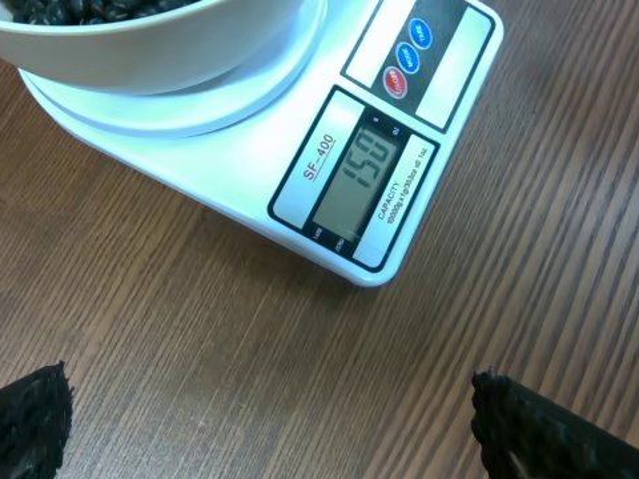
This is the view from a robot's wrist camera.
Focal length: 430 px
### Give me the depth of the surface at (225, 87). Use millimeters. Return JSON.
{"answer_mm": 172}

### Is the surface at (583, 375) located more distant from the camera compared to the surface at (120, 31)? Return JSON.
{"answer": true}

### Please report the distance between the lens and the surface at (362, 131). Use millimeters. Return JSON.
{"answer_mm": 194}

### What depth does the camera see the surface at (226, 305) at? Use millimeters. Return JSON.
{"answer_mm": 193}

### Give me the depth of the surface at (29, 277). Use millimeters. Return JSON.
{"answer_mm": 184}

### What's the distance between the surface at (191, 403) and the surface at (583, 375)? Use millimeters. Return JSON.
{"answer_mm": 178}

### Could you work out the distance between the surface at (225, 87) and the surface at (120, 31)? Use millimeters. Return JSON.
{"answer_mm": 73}

